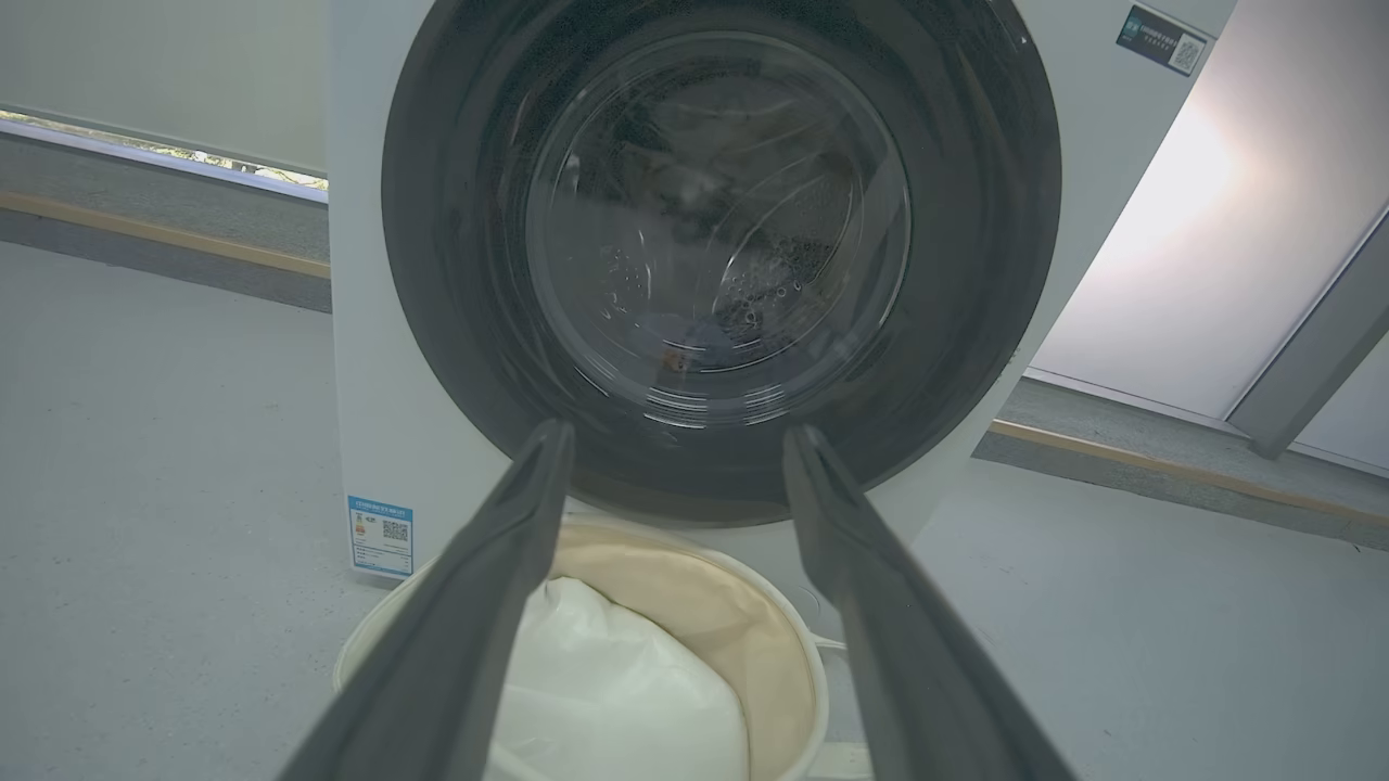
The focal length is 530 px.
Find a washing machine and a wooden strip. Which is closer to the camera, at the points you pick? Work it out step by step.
Washing machine: at (725, 218), depth ≈ 45.6 cm
Wooden strip: at (117, 223), depth ≈ 112.2 cm
Compare the depths: 45.6 < 112.2
Answer: washing machine
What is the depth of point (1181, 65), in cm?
36.0
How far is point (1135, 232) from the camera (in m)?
1.376
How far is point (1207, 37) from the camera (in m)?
0.346
